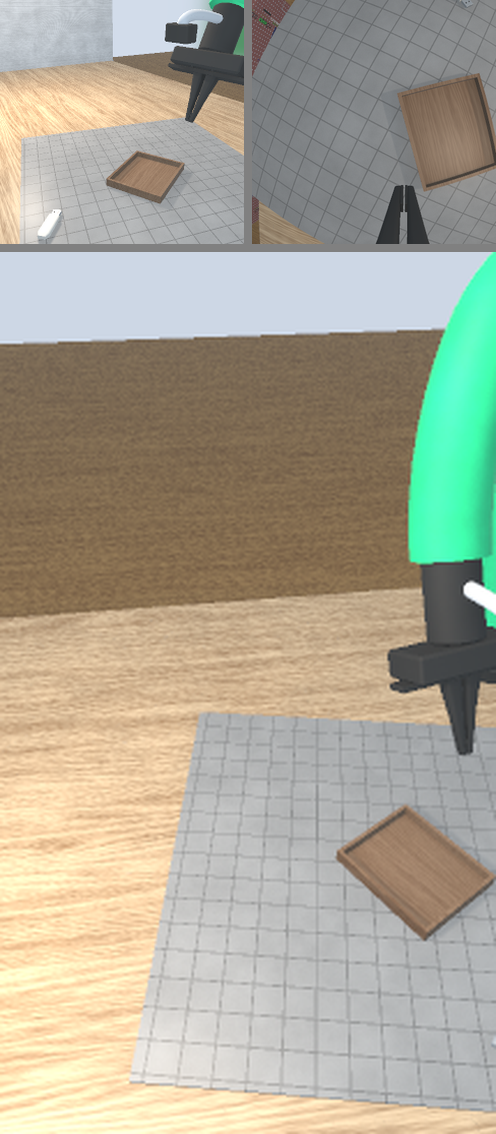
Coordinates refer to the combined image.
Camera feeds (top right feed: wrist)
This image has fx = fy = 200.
Prompt: How far away does the tray at 450,131 sit from the point where this was shot (cm)? Format: JSON
Response: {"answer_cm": 22.4}

Prompt: Point 339,183 from the tray at 450,131, distance (cm)? Format: JSON
Response: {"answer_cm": 14.9}

Prompt: Camera distance of point 431,160 (cm)? Format: JSON
Response: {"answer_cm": 22.8}

Prompt: At what distance from the camera does point 339,183 appear (cm)? Format: JSON
Response: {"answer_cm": 24.6}

Prompt: Estimate the distance between the camera and point 257,113. Use cm. Format: JSON
Response: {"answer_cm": 26.3}

Prompt: Quick one: depth of point 304,41 (cm)? Format: JSON
Response: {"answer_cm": 25.2}

Prompt: Straight-line distance, point 340,152 to point 441,202 (cm)? Format: JSON
Response: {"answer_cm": 13.9}

